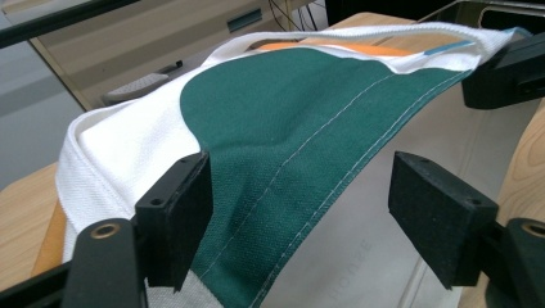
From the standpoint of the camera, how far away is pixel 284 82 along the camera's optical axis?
168 millimetres

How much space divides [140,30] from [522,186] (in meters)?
1.449

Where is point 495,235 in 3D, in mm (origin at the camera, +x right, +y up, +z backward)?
(54, -20, -67)

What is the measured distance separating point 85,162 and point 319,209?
4.22 inches

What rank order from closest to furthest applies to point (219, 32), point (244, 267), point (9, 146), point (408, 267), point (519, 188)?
point (244, 267) → point (408, 267) → point (519, 188) → point (9, 146) → point (219, 32)

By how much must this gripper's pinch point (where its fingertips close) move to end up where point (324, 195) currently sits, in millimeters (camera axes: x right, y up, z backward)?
(11, -9, 2)

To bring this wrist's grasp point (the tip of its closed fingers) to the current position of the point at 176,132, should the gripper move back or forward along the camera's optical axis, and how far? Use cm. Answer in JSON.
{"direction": "forward", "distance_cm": 3.8}

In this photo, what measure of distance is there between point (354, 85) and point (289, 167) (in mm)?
63

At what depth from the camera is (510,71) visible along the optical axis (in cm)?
12.5

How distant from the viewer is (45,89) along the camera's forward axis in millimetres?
1149

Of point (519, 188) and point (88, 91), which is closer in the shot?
point (519, 188)

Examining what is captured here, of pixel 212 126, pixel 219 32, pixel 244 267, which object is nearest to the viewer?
pixel 244 267

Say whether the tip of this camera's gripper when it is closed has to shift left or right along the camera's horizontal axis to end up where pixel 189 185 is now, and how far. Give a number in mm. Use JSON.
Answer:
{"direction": "left", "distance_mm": 33}

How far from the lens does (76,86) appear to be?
4.059 ft

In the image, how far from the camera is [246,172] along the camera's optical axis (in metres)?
0.108

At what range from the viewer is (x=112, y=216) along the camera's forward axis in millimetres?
93

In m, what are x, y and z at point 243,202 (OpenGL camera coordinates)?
(-0.011, -0.017, -0.101)

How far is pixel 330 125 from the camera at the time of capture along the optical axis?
131mm

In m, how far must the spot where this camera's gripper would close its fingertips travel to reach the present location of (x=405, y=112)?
0.055

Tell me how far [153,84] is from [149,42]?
521mm

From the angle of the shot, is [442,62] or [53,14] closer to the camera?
[442,62]

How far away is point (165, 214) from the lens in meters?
0.067

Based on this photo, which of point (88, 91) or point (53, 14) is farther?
point (88, 91)

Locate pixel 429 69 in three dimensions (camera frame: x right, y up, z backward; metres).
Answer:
(0.078, 0.042, -0.138)

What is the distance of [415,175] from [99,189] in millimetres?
117

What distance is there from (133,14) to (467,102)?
4.703ft

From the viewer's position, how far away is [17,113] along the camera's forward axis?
1138 mm
